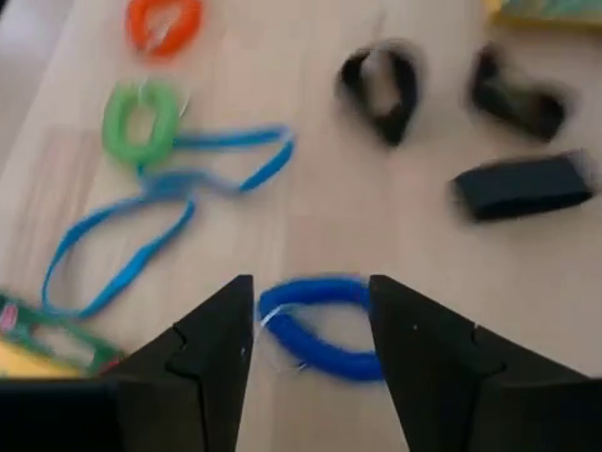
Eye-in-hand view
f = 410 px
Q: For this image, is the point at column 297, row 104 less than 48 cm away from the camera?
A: Yes.
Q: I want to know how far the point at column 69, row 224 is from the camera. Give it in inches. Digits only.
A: 7.1
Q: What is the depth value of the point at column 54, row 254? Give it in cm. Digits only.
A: 17.0
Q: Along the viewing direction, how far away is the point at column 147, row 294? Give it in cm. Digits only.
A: 16.6
